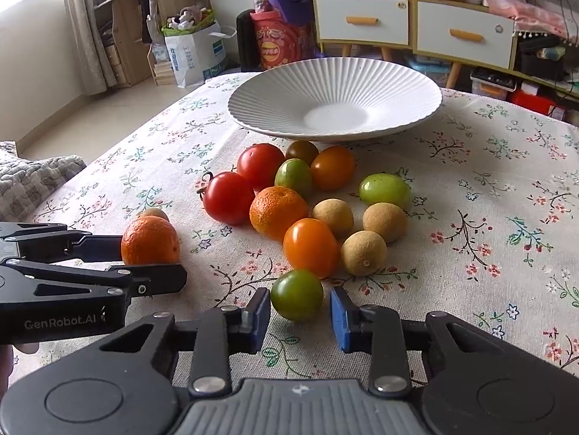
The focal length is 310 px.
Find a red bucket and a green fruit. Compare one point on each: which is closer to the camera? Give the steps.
Red bucket: at (284, 44), depth ≈ 117.5 cm
Green fruit: at (296, 295), depth ≈ 14.7 cm
Comparison: 14.7 < 117.5
Answer: green fruit
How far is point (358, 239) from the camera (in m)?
0.163
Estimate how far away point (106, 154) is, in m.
0.339
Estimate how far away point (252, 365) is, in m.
0.141
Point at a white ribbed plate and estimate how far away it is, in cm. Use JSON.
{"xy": [323, 99], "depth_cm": 31.9}
